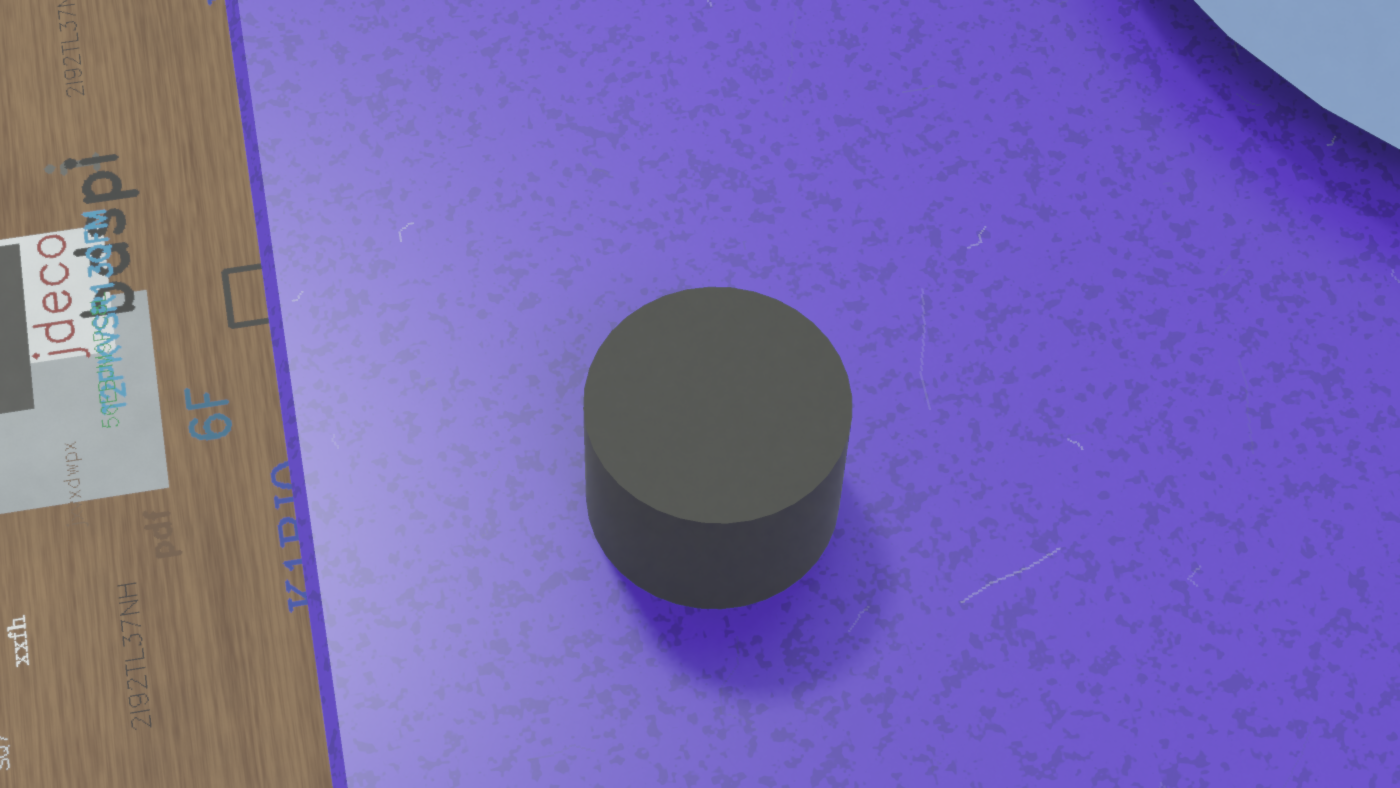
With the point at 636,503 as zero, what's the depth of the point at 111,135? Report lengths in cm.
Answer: 118.3 cm
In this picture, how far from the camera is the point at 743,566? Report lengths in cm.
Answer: 38.1 cm
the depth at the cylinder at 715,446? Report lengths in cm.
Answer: 37.4 cm
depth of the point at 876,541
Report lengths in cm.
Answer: 39.8 cm
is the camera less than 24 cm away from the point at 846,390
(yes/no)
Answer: no
